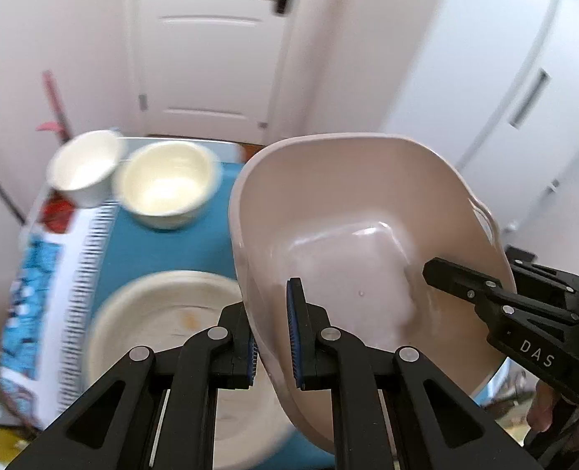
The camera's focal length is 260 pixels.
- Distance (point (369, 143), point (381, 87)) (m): 0.523
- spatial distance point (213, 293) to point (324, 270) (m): 0.112
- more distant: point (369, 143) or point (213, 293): point (213, 293)
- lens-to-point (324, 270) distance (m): 0.168
